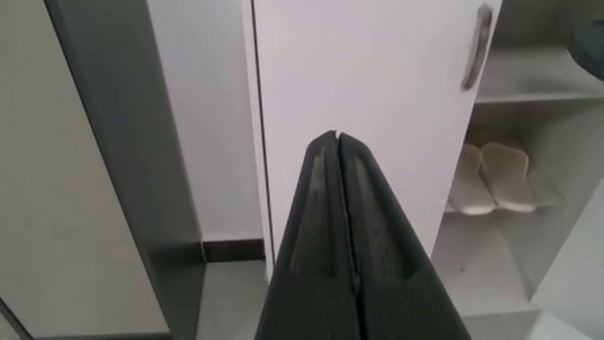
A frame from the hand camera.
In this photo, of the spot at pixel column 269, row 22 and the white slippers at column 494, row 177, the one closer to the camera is the spot at pixel column 269, row 22.
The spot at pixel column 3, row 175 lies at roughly 21.6 inches from the camera.
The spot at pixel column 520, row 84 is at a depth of 25.0 inches.
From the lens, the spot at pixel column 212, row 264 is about 43.1 inches away.
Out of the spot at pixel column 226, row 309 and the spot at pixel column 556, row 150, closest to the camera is the spot at pixel column 556, row 150.
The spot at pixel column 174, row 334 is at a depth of 31.7 inches.
